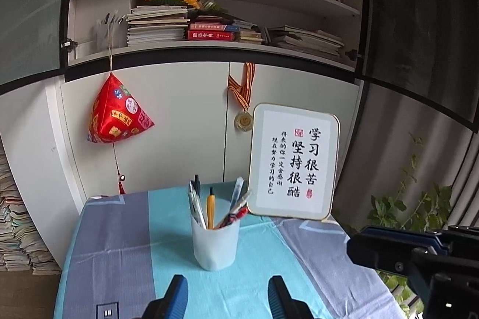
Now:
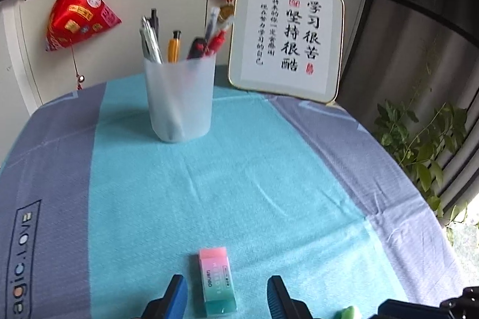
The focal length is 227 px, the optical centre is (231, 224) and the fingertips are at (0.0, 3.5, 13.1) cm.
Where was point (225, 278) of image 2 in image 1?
out of view
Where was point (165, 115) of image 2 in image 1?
[207, 256]
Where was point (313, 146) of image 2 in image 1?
[305, 269]
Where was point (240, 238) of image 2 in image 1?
out of view
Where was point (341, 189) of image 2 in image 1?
[320, 302]
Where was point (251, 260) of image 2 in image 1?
out of view
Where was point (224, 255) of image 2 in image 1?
out of view
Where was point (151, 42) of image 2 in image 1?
[197, 208]
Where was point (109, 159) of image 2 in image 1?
[166, 280]
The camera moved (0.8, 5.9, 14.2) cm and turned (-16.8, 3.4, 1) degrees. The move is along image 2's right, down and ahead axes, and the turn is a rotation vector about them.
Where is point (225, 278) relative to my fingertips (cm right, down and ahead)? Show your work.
Same point in image 1: out of view, so can't triangulate
Depth by eye: about 14.6 cm
Right of the camera = (x - centre x) * depth / focal length = (225 - 231) * 14.6 / 227 = -0.4 cm
Down from the camera = (y - centre y) * depth / focal length = (278 - 224) * 14.6 / 227 = 3.5 cm
Offset = (right, down, depth) - fingertips = (-0.4, 3.5, 14.6) - (0.0, 3.5, 13.1) = (-0.4, 0.0, 1.5) cm
Between the fingers? maybe
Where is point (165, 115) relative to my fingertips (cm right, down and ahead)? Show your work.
Same point in image 1: (207, 256)
Lens distortion: too large to triangulate
Depth by eye: about 20.4 cm
Right of the camera: about -6.6 cm
Down from the camera: about -11.1 cm
Offset = (right, down, depth) - fingertips = (-6.6, -11.1, 20.4) - (0.0, 3.5, 13.1) = (-6.6, -14.6, 7.3) cm
Between the fingers? no
